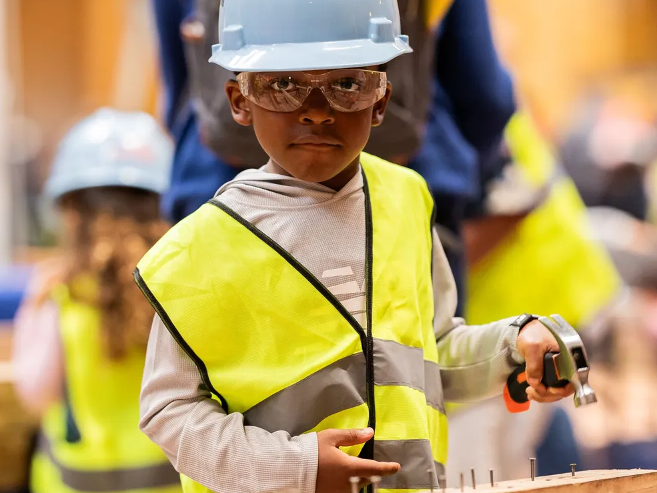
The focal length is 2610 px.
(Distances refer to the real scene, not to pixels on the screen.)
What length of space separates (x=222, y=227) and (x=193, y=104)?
1.16m

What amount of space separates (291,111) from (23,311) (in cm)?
393

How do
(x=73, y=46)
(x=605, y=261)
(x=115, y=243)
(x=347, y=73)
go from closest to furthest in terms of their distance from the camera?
(x=347, y=73), (x=115, y=243), (x=605, y=261), (x=73, y=46)

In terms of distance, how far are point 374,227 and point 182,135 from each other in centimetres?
133

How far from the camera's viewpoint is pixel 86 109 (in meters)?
26.4

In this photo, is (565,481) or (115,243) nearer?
(565,481)

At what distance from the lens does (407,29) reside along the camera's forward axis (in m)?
4.32

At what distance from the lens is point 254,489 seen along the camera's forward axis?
3308 mm

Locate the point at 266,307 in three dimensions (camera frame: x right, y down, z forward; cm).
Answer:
(-8, 8, 343)

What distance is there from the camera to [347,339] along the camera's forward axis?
11.4 ft

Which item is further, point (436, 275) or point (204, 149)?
point (204, 149)

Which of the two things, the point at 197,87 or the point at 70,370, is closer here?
the point at 197,87

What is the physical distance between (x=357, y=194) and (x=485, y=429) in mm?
1920

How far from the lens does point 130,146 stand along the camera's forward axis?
6526 mm

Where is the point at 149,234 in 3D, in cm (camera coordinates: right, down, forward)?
(-41, -3, 598)

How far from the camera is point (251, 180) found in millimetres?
3606

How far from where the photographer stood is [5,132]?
19.2 metres

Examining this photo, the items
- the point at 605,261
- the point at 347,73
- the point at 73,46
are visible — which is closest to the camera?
the point at 347,73

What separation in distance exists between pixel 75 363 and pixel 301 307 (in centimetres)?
304

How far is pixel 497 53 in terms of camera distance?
17.7 ft

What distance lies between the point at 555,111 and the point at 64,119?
5096 mm

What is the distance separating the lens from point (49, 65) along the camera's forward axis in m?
26.5

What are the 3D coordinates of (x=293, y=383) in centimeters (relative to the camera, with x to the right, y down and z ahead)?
(-5, 18, 343)
